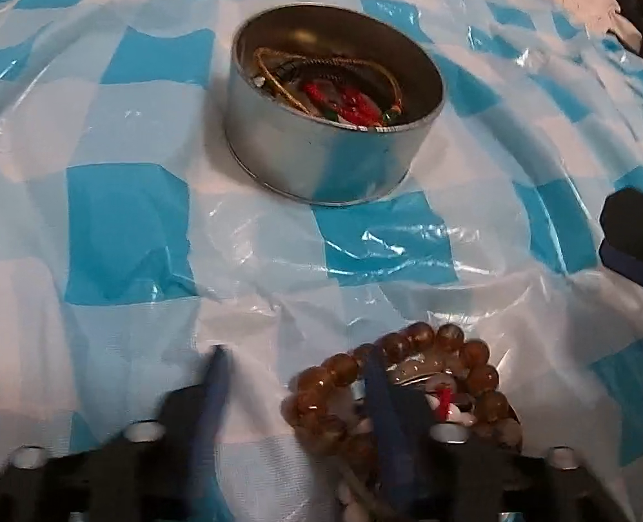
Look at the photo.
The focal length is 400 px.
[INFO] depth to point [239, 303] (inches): 5.4
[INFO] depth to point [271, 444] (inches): 4.4
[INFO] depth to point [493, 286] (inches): 6.4
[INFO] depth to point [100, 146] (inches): 5.6
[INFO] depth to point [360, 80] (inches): 7.9
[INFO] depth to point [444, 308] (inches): 6.1
